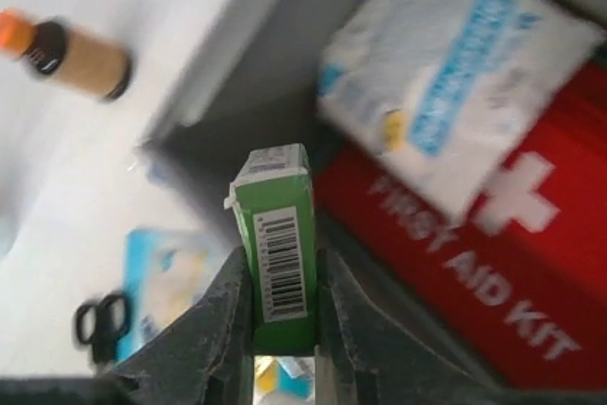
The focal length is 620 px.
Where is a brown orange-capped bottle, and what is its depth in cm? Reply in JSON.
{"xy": [70, 57], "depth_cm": 43.8}
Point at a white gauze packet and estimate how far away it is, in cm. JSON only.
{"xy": [453, 57], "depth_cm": 25.8}
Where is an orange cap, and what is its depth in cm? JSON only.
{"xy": [10, 36], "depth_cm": 41.3}
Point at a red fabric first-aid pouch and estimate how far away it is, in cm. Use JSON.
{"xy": [606, 274], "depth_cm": 23.1}
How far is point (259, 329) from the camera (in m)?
0.124
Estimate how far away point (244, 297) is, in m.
0.110
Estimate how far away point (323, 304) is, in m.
0.112
